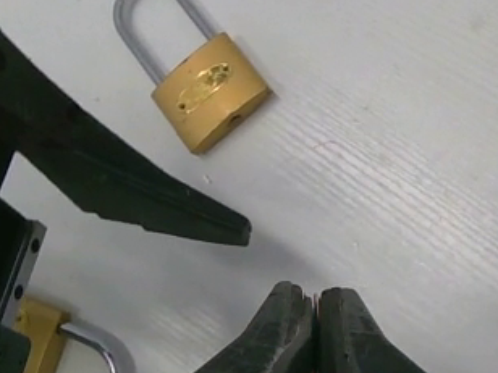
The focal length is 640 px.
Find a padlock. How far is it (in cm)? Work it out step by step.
Location: (214, 89)
Endpoints: (151, 78), (216, 30)
Size in the image = √((216 − 151)² + (78 − 30)²) = 81 px
Actual size ≈ 4.8 cm
Distance from the camera = focal length × actual size / size in the image = 640 × 4.8 / 81 = 37.9 cm
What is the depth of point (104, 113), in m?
0.38
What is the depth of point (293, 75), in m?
0.35
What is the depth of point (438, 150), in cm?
33.1
